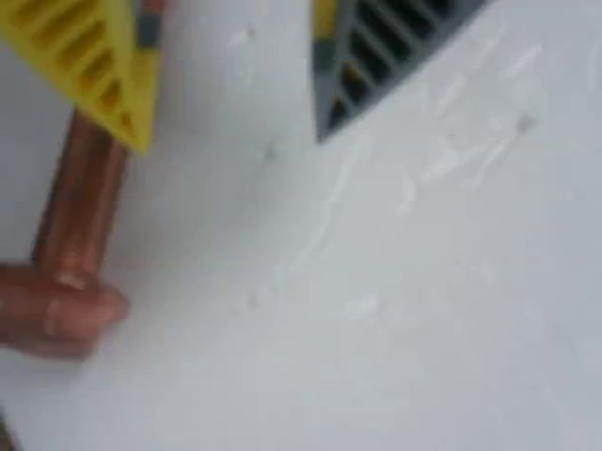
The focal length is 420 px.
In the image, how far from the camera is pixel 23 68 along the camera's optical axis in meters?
0.15

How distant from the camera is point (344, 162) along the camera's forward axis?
165 millimetres

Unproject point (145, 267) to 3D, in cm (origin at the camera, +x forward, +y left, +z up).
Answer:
(15.9, 5.8, -1.6)

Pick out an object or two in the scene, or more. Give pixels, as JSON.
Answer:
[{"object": "copper bolt", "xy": [80, 203]}]

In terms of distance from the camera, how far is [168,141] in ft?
0.51

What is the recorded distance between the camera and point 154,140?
15.6 centimetres

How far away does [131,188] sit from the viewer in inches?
6.16

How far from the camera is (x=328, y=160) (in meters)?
0.16

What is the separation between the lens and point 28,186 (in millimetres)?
150

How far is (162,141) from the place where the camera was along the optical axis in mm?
156

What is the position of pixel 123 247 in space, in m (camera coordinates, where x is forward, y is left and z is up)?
(0.158, 0.065, -0.009)
